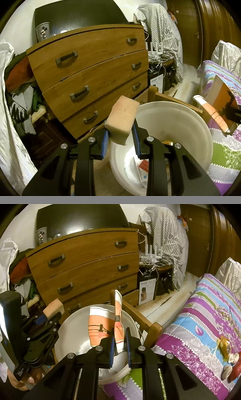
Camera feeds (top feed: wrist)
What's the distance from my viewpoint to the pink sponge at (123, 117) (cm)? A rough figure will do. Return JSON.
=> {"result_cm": 10}
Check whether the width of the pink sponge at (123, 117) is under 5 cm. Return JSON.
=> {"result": true}
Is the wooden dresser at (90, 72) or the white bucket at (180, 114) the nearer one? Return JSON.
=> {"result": "white bucket"}
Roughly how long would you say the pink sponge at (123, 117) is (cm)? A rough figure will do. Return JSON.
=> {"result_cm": 6}
